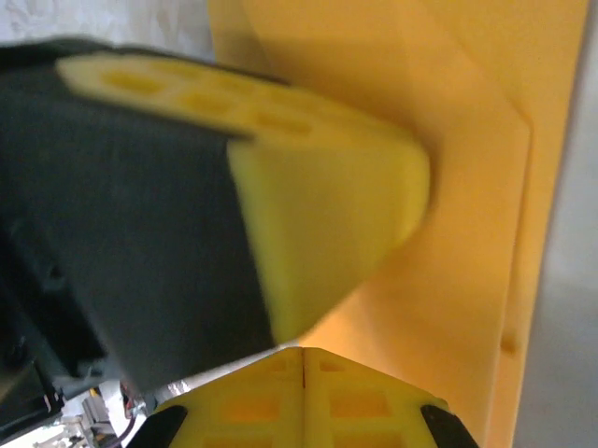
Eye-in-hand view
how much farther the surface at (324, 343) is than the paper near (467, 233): 4.8cm
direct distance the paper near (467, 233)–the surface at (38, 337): 8.6cm
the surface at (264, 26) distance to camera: 9.5cm
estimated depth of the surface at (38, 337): 7.0cm
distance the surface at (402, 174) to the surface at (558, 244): 2.9cm
